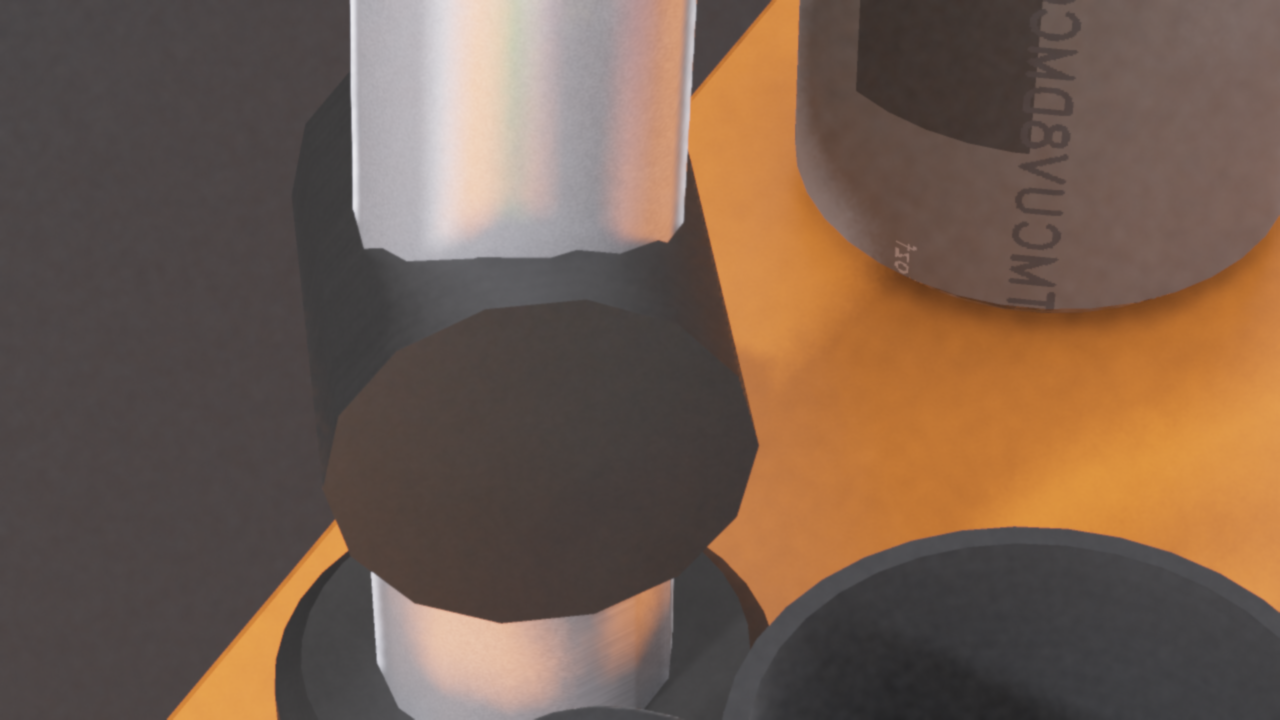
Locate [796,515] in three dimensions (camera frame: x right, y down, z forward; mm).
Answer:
(25, 25, 593)

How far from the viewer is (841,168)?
62.9 cm

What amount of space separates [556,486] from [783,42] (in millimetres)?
242

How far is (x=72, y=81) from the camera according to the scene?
81.8 cm

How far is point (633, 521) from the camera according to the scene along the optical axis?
0.469 metres

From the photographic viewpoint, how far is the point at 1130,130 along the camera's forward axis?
599 mm

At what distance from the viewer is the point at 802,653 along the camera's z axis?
44.2 cm

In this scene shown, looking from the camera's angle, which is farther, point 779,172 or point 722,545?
point 779,172

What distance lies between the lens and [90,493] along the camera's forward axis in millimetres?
884

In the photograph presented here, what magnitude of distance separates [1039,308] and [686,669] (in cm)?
13.1

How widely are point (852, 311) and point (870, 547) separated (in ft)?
0.189

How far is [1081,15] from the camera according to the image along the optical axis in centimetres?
58.3

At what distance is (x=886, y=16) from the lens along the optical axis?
1.966 ft

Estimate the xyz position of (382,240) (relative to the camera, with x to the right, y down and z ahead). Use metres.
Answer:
(-0.032, -0.015, 0.459)

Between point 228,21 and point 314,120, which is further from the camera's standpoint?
point 228,21

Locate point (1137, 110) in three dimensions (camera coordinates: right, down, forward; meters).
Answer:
(0.080, -0.040, 0.596)

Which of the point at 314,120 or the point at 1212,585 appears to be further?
the point at 314,120

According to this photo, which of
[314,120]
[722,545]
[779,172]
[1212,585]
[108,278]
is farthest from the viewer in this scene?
[108,278]

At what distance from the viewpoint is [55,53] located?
808 millimetres

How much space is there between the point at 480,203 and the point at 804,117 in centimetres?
20.3

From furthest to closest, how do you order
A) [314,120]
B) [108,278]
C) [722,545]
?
[108,278] > [722,545] > [314,120]

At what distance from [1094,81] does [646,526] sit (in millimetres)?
156
